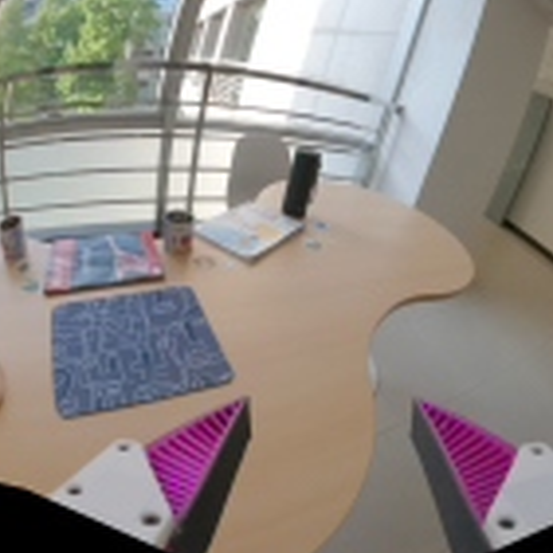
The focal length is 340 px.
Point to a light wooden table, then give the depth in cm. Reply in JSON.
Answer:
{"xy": [303, 331], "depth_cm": 65.4}

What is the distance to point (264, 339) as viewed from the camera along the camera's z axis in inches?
24.36

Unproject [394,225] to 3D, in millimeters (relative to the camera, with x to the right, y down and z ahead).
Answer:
(433, -192, 1215)

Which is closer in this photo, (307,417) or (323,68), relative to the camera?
(307,417)

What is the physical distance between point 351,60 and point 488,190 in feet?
5.32

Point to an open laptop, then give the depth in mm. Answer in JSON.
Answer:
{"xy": [252, 225], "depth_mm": 956}

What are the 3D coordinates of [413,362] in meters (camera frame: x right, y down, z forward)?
(0.773, 0.499, 1.811)

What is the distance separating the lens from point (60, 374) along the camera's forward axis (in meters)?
0.45

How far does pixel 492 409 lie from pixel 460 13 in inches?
104.04

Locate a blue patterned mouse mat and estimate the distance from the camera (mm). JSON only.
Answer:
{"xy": [139, 347], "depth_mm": 539}

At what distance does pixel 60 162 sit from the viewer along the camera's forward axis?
1693mm

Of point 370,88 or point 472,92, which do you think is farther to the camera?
point 370,88

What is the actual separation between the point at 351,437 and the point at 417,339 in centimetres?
170.7

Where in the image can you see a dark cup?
[9,237]

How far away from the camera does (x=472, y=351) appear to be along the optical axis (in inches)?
77.27

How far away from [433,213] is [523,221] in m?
3.34

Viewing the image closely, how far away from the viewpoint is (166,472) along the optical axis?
0.09 m

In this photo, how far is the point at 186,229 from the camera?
762mm

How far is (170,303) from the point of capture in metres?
0.64

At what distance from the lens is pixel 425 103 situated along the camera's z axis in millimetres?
2042

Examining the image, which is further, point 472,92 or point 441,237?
point 472,92
